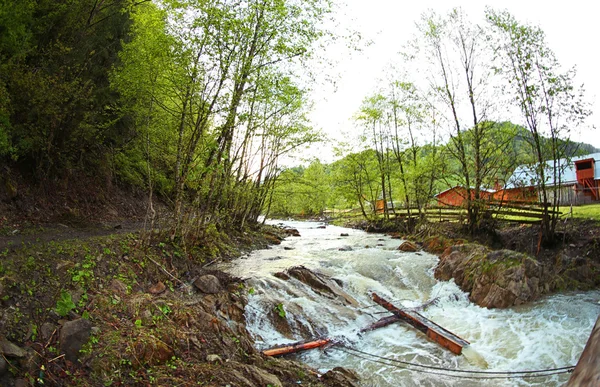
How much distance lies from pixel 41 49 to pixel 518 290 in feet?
52.1

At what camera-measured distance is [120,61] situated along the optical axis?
493 inches

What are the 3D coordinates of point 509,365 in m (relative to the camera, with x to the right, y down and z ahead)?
(4.40, 3.61, 7.04)

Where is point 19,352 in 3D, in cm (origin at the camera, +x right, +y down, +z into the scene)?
(-328, 186, 392)

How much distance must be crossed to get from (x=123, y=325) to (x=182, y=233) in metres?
5.47

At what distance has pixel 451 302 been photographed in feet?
35.2

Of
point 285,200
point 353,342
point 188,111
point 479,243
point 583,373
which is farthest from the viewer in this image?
point 285,200

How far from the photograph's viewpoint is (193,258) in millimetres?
10766

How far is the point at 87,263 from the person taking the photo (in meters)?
6.90

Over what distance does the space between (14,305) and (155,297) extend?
2.52 metres

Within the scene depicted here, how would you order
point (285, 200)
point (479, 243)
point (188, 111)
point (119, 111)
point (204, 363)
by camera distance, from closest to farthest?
point (204, 363) < point (188, 111) < point (119, 111) < point (479, 243) < point (285, 200)

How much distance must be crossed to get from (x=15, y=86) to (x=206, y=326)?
316 inches

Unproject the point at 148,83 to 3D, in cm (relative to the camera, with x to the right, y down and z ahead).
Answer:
(-415, -302, 919)

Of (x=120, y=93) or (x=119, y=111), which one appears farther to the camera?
(x=119, y=111)

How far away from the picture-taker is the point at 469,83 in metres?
16.4

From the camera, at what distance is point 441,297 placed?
10.9 meters

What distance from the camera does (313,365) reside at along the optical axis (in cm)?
679

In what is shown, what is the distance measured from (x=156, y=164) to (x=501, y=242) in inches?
605

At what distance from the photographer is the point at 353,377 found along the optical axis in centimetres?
614

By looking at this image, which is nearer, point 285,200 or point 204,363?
point 204,363

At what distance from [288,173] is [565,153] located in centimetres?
1288

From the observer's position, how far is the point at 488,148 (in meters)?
15.5

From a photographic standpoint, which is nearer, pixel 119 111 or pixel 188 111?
pixel 188 111
